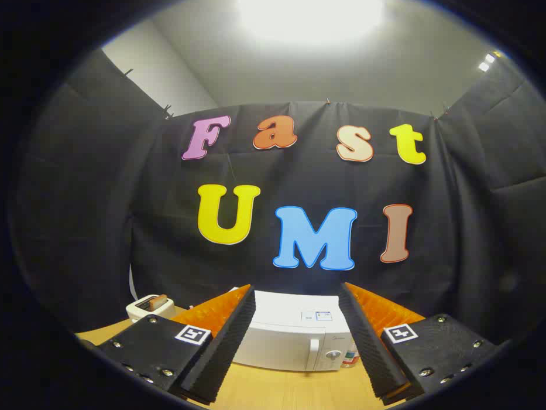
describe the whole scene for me A wide fisheye view past two gripper fingers shows a white microwave-like appliance on a light wooden table, with a white item holding something brown off to the left. Black cloth hangs behind it with big colorful letters attached, and a bright light shines on the ceiling above.
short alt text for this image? Gripper facing a white appliance below colorful letters
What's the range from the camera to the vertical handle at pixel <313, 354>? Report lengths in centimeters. 32.7 cm
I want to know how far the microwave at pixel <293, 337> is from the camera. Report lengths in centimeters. 36.2 cm
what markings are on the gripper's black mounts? Each one has a square black-and-white fiducial-style tag on it.
